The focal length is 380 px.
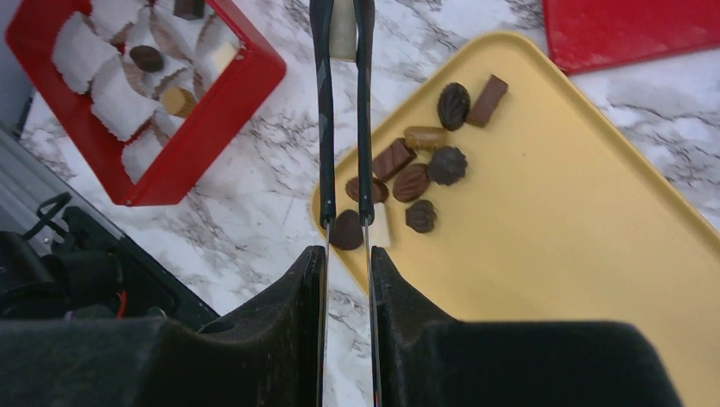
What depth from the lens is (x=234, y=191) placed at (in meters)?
0.375

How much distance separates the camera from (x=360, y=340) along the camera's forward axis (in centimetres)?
33.2

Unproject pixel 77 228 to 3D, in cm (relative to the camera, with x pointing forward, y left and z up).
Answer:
(44.8, 34.1, -3.0)

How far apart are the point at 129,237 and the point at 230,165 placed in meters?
0.170

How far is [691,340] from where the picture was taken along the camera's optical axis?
245mm

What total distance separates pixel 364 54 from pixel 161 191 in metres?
0.283

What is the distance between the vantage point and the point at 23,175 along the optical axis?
1.611ft

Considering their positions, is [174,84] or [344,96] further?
[174,84]

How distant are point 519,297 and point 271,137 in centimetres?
25.7

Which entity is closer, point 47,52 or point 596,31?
point 596,31

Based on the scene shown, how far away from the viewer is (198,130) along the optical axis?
32.8 cm

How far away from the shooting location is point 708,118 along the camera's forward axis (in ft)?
0.794

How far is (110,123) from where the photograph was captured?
0.412 m

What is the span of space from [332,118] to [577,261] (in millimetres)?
221

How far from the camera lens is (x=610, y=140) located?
25.6cm

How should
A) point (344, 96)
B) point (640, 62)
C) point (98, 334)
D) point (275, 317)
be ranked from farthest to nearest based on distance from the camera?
point (344, 96)
point (640, 62)
point (275, 317)
point (98, 334)

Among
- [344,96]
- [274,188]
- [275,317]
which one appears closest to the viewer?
[275,317]

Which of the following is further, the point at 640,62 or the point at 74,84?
the point at 74,84

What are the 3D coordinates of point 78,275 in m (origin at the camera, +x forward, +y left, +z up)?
(0.377, 0.286, -0.073)

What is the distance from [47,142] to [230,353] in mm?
582

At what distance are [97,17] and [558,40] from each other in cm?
46.3

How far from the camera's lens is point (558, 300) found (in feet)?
0.897

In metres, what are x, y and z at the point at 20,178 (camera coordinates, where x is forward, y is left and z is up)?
(0.494, 0.450, 0.033)
